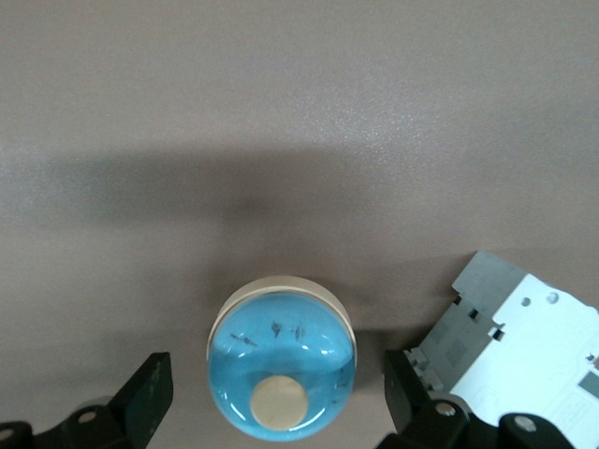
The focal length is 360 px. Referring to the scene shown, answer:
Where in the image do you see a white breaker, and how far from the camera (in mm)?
(524, 347), 125 mm

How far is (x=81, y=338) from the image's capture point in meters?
0.16

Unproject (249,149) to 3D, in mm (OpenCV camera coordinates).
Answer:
(-21, -31, 147)

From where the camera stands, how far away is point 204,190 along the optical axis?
150mm

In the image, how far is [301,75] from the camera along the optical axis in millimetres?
142

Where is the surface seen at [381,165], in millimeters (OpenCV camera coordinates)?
(33, -25, 148)

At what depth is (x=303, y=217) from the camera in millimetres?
152

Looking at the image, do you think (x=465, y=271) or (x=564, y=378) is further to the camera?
(x=465, y=271)

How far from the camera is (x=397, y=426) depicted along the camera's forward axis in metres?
0.13

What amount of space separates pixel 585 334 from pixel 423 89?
10.6 centimetres

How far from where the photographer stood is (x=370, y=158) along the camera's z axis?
147 millimetres

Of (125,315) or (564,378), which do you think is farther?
(125,315)

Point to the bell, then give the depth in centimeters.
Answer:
(282,360), 12.5 centimeters

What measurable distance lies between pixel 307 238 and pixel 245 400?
66 mm

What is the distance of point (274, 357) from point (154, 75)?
0.12 metres

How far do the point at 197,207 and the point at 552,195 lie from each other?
14.9 centimetres

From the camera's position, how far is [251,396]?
125mm

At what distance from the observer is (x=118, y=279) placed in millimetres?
156
